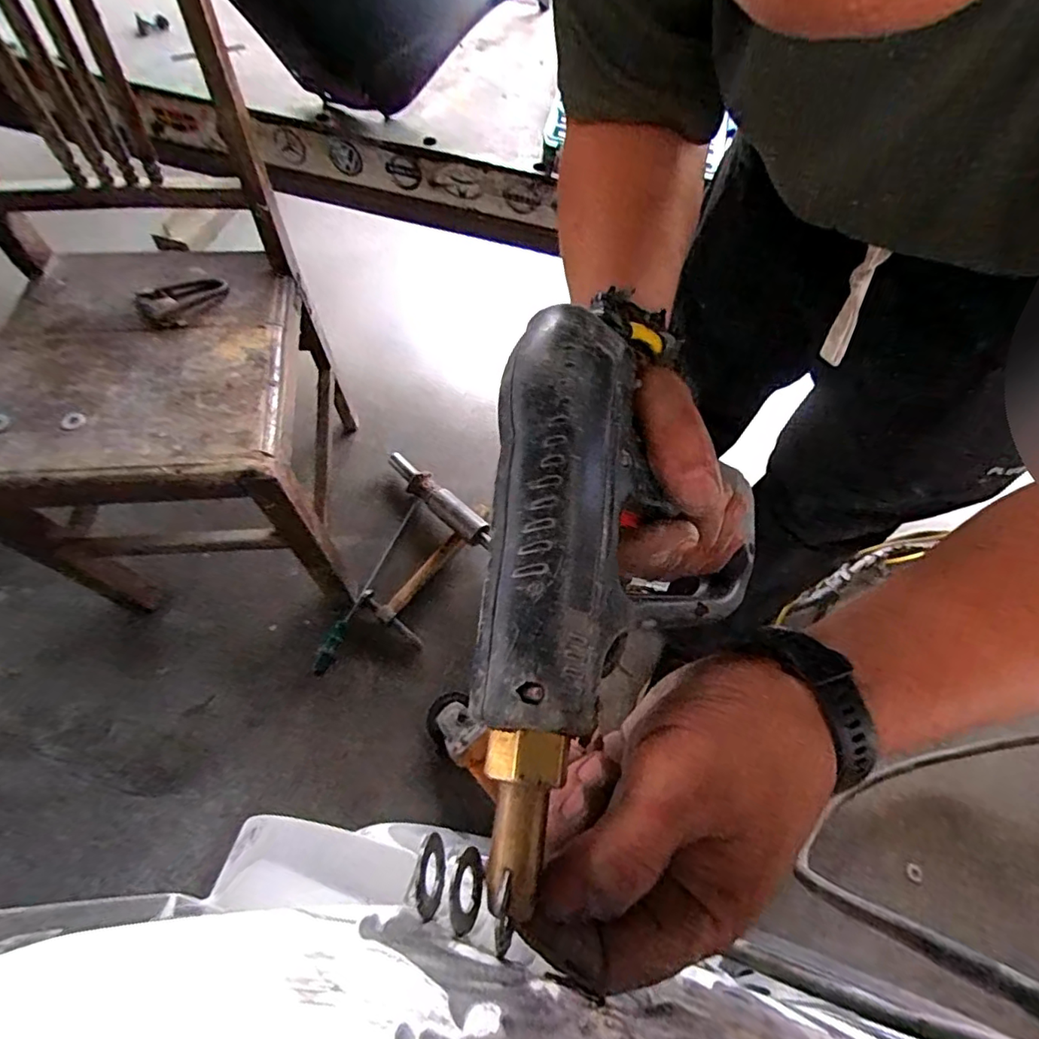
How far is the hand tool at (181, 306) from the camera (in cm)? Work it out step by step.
Opposite edges: (137, 311), (230, 291)
Real span parallel to the image plane ≈ 13.2 cm
Span in the image = √((230 − 137)² + (311 − 291)²) = 95 px
Focal length ≈ 540 px
Depth = focal length × real span / span in the image = 540 × 13.2 / 95 = 75.0 cm
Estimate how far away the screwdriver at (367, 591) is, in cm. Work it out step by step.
Opposite edges: (417, 502), (314, 675)
Real span parallel to the image plane ≈ 38.6 cm
Span in the image = √((417 − 314)² + (675 − 502)²) = 201 px
Depth = focal length × real span / span in the image = 540 × 38.6 / 201 = 103.7 cm
